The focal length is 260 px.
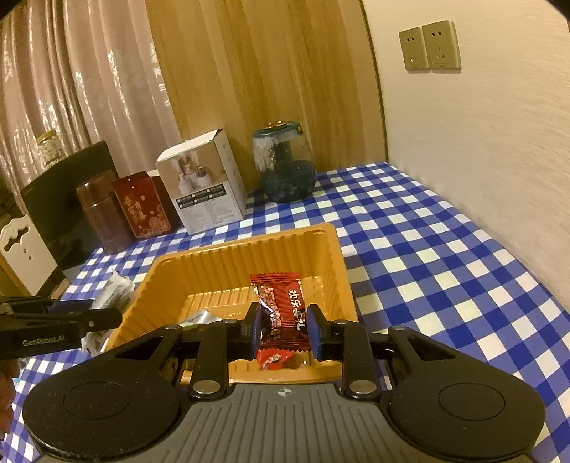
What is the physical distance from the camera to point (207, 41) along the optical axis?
455 millimetres

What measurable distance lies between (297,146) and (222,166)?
0.156 m

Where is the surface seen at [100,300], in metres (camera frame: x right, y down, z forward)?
(-0.175, 0.051, 0.206)

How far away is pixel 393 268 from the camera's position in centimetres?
34.0

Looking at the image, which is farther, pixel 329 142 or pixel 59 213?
pixel 59 213

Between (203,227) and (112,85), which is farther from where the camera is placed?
(112,85)

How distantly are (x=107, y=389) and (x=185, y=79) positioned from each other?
2.118 ft

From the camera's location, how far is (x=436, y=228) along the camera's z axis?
1.265ft

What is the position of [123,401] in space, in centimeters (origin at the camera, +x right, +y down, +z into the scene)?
(-3.7, 3.5, 4.5)

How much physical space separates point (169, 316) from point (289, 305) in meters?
0.270

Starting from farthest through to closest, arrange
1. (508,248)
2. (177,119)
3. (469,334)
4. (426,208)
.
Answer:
(177,119) → (426,208) → (508,248) → (469,334)

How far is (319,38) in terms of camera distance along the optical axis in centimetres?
48.0

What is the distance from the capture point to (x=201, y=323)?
12.31 inches

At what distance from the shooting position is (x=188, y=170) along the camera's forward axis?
0.487 m

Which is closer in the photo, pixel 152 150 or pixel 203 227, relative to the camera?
pixel 203 227

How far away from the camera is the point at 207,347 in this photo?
0.245ft

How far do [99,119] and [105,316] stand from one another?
5.227ft

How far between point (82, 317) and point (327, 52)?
0.668 metres

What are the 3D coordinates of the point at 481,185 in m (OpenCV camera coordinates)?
(0.312, -0.097, 0.331)

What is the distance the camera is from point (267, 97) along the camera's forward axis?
1.809 feet

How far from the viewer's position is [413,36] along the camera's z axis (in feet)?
1.097

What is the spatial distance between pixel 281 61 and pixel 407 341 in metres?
0.629

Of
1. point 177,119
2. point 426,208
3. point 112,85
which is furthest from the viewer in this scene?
point 112,85
